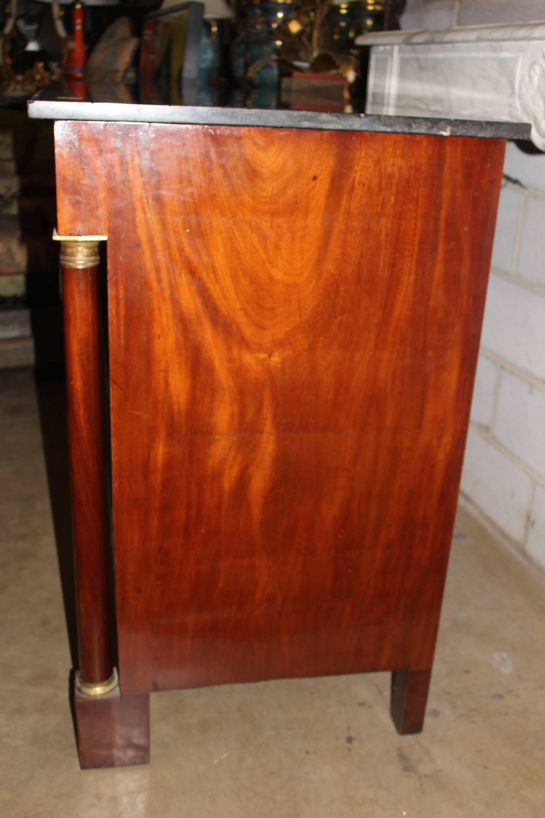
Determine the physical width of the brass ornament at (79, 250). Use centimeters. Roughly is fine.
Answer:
5 cm
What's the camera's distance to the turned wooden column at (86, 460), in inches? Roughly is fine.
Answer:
64 in
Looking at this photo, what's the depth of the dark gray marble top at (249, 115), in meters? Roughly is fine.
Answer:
1.45 m
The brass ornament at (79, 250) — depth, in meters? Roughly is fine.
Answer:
1.51 m
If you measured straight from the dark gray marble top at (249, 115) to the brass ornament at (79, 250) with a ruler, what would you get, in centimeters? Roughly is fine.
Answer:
27 cm
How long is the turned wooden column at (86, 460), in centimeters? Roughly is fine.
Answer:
61 cm
